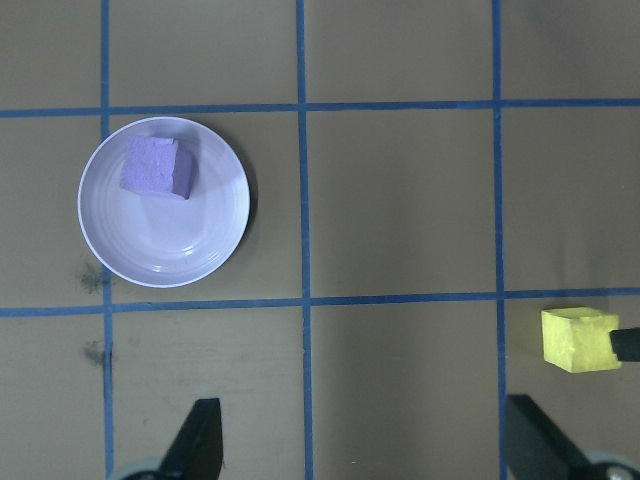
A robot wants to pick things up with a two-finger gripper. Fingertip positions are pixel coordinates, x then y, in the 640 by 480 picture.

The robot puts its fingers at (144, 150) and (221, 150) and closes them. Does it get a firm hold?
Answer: No

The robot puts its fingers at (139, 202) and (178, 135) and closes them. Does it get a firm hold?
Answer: Yes

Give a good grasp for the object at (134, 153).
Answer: [[149, 203], [169, 134]]

